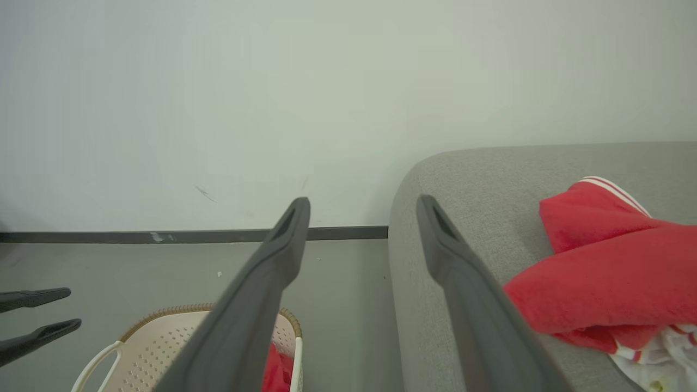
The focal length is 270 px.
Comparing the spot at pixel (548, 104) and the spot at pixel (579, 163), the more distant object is the spot at pixel (548, 104).
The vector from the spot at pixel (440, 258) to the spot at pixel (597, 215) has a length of 192 millimetres.
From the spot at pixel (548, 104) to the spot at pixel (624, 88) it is 132 millimetres.
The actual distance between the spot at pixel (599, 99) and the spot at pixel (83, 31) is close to 936 millimetres.
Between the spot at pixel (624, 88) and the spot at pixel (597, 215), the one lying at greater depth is the spot at pixel (624, 88).
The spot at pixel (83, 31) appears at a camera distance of 448 millimetres.
